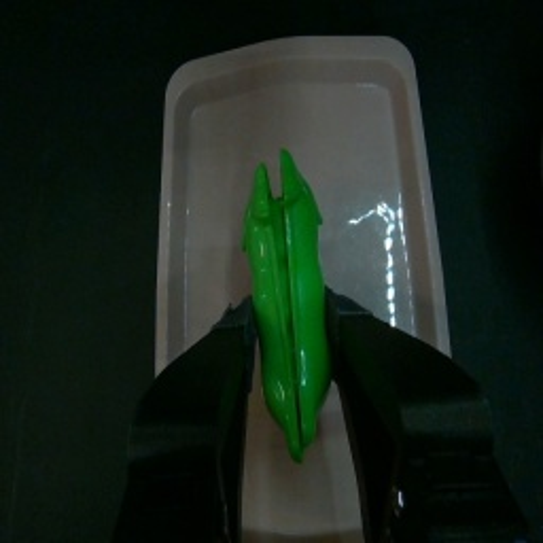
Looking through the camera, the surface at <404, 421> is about 7.2 cm away.
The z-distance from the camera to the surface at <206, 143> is 19.2 cm.
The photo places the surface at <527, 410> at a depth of 15.7 cm.
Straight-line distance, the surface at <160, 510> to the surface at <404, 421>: 5.3 cm.
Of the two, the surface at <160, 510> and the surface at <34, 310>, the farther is the surface at <34, 310>.
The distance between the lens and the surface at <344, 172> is 18.5 cm.
